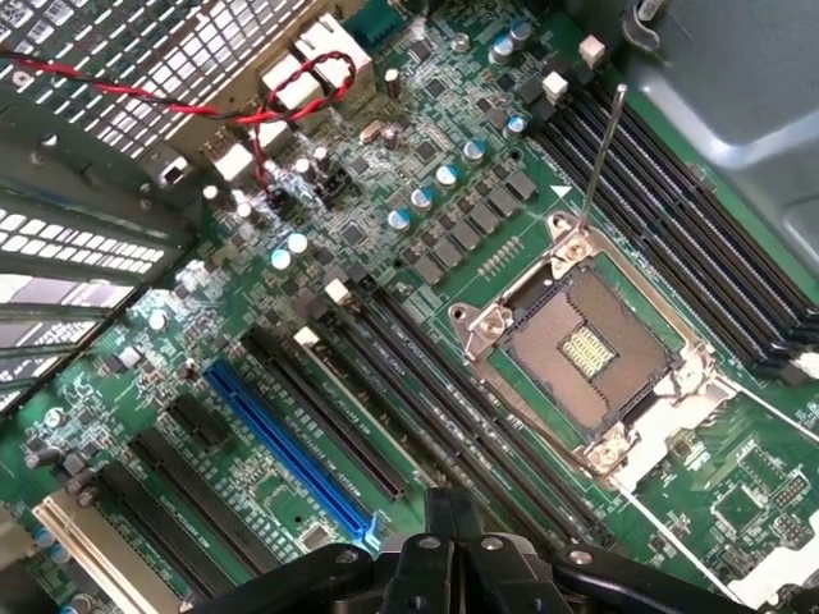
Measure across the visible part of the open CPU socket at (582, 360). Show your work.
True size ≈ 7.8 cm
Endpoints: (520, 418), (657, 291)
Apparent size = √((657 - 520)² + (418 - 291)²) = 187 px
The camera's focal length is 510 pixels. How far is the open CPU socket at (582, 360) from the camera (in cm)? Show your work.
Distance = focal length · true size / apparent size = 510 · 7.8 / 187 = 21.3 cm
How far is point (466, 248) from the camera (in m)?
0.202
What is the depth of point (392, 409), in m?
0.208
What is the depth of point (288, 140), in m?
0.204
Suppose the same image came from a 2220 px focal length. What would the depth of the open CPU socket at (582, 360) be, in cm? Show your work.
Distance = focal length · true size / apparent size = 2220 · 7.8 / 187 = 92.6 cm
